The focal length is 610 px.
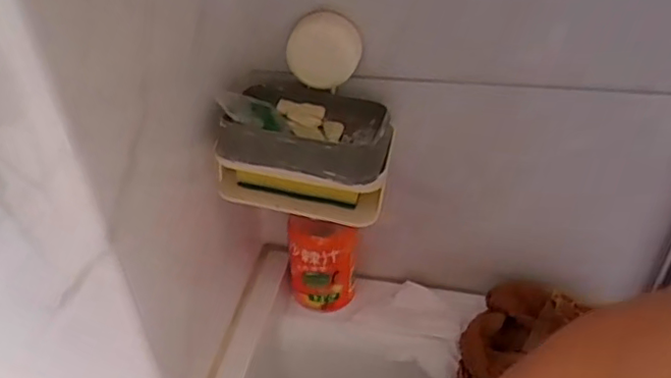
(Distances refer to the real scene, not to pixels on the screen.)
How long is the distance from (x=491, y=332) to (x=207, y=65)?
32.9cm

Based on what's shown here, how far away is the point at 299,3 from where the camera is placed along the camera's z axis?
469 millimetres

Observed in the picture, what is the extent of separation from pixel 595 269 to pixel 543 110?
0.555 feet

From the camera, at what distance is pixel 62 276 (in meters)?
0.445

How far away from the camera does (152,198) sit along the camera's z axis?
0.519m

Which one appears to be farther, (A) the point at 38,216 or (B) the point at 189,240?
(B) the point at 189,240

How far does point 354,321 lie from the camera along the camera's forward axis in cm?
58.0

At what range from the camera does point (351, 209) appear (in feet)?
1.547

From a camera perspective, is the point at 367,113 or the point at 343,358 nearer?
the point at 367,113

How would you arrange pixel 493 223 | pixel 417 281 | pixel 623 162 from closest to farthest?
pixel 623 162 → pixel 493 223 → pixel 417 281

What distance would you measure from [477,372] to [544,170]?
177mm

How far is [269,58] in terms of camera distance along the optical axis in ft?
1.616

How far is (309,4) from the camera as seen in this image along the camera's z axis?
46.9 centimetres

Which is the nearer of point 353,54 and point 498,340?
point 353,54

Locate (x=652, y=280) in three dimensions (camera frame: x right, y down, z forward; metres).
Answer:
(0.267, 0.079, 0.551)

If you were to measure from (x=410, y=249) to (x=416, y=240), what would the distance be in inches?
0.48

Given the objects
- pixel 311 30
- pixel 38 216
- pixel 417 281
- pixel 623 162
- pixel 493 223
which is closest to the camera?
pixel 38 216

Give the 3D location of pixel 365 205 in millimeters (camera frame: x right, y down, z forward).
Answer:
(21, 13, 466)

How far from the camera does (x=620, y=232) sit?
530 millimetres

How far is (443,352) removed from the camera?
554mm

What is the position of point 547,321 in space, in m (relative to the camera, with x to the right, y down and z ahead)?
(0.173, 0.110, 0.523)

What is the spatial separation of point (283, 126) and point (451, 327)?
244 mm

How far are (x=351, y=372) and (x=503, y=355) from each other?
14.5 centimetres
